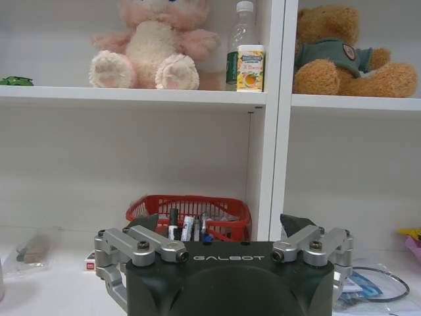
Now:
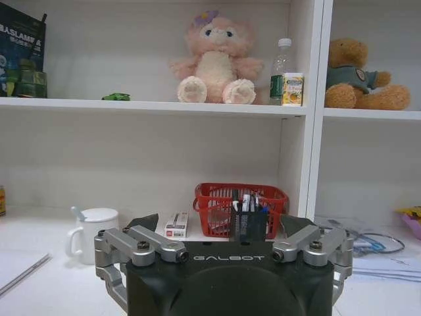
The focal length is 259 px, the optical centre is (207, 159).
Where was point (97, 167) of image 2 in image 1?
[22, 174]
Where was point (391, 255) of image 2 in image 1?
[389, 306]
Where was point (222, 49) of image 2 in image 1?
[160, 18]
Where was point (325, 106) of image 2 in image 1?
[294, 91]
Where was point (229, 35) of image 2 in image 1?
[172, 0]
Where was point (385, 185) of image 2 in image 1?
[383, 199]
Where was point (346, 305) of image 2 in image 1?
out of view
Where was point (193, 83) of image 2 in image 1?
[106, 61]
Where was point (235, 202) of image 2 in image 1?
[172, 227]
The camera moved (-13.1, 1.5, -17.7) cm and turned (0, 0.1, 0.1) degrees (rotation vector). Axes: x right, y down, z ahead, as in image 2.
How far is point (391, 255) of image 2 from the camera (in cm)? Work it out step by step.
Same point in image 1: (389, 306)
Lens distortion: small
Without the rotation = (389, 306) rotated by (0, -0.1, -0.1) degrees = (389, 306)
Parallax in y = 306 - 255 = 51 px
Pixels from centre = 306 - 159 = 147 px
Depth = (focal length · move down - pixels from centre · move ahead) / parallax = (259 · 1.5 - 147 · (-17.7)) / 51 = (388.5 - (-2601.9)) / 51 = 2990.4 / 51 = 58.6 cm
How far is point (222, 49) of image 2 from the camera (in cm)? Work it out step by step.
Same point in image 1: (160, 18)
Lens distortion: small
Without the rotation = (160, 18) rotated by (0, -0.1, -0.1) degrees = (159, 18)
Parallax in x = 159 - 222 = -63 px
Pixels from centre = 159 - 207 = -48 px
Depth = (focal length · move right - pixels from centre · move ahead) / parallax = (259 · (-13.1) - (-48) · (-17.7)) / (-63) = (-3392.9 - 849.6) / (-63) = -4242.5 / (-63) = 67.3 cm
